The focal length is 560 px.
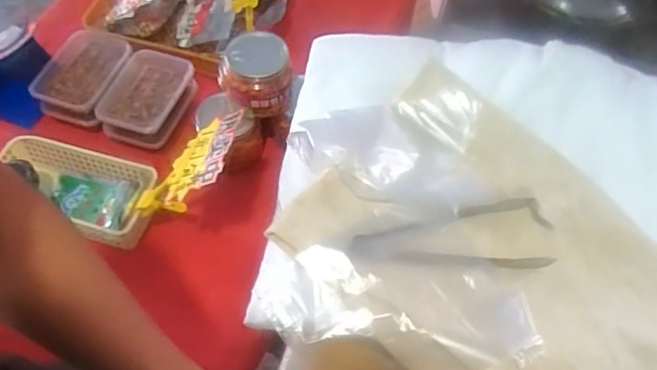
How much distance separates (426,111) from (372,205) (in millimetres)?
160

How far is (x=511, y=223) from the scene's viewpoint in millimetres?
691

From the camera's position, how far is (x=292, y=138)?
2.262ft

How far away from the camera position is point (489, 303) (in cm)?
60.8

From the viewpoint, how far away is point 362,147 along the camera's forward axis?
0.684 metres

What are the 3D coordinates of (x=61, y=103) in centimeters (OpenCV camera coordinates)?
(-47.0, -14.4, 99.2)

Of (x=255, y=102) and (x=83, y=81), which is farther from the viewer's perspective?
(x=83, y=81)

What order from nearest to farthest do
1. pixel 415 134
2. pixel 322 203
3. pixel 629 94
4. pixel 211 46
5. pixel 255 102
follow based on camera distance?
pixel 322 203 < pixel 415 134 < pixel 629 94 < pixel 255 102 < pixel 211 46

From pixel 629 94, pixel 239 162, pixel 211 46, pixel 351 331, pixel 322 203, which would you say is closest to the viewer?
pixel 351 331

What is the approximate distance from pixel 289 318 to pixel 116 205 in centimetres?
49.2

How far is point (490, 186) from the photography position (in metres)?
0.687

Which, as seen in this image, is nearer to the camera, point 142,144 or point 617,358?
point 617,358

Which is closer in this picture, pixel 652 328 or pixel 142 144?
pixel 652 328

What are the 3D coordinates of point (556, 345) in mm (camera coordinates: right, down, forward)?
(246, 174, 608)

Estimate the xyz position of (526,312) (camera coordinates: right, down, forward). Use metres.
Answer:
(0.212, 0.136, 0.602)

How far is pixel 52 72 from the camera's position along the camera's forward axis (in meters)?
1.014

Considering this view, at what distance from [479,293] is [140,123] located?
0.639 metres

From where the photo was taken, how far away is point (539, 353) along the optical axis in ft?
1.935

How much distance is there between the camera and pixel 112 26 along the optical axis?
1.132 metres

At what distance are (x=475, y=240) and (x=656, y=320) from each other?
21.8cm

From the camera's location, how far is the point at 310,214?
640 mm

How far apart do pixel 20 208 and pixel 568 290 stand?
57.2 cm

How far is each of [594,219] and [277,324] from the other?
42.3cm
